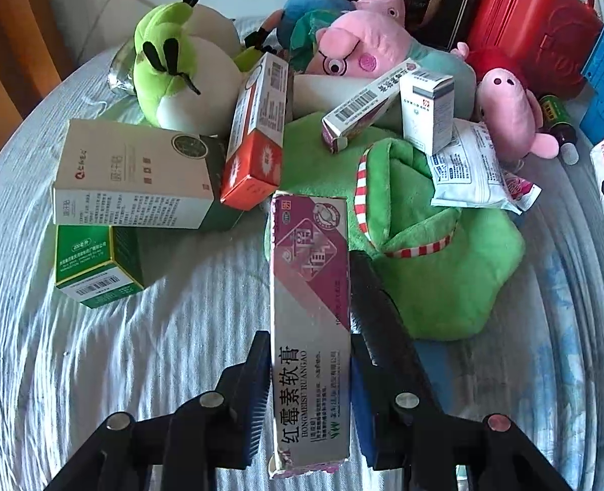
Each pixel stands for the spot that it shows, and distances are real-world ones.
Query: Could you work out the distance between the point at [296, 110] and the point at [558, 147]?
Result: 28.5 cm.
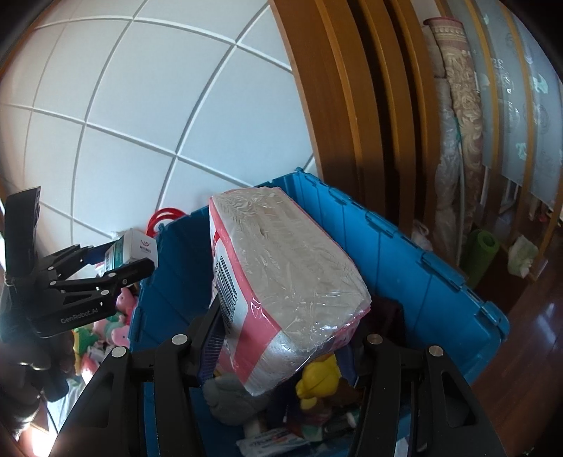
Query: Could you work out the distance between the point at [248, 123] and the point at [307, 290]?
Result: 67.4 cm.
